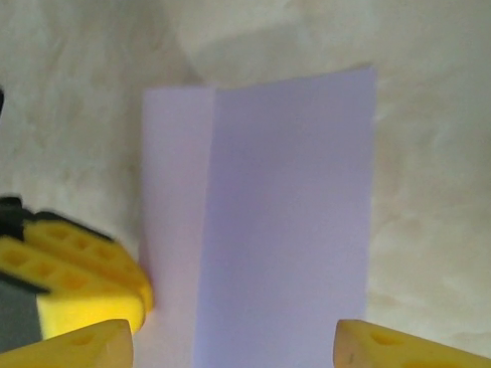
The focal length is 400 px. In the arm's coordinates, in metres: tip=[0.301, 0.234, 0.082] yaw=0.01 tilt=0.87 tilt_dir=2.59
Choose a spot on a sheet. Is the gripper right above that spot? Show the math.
Sheet: at (292, 247)
Where the gripper would land: (372, 282)
Error right in the picture ≈ -0.035 m
Error up in the picture ≈ 0.009 m
Picture right, in the arm's axes = (cos(yaw), sin(yaw)) = (cos(0.01), sin(0.01)) = (1.000, 0.010)
Picture up, in the arm's axes = (-sin(yaw), cos(yaw)) = (-0.010, 1.000)
Move = error right × picture right + error up × picture up = -0.035 × (1.000, 0.010) + 0.009 × (-0.010, 1.000) = (-0.035, 0.009) m
Goal = tip + move = (0.301, 0.234) + (-0.035, 0.009) = (0.266, 0.243) m
Distance to move = √((-0.035)² + 0.009²) = 0.036 m
Lined up (within 0.02 m)? 0.036 ≥ 0.02, so no
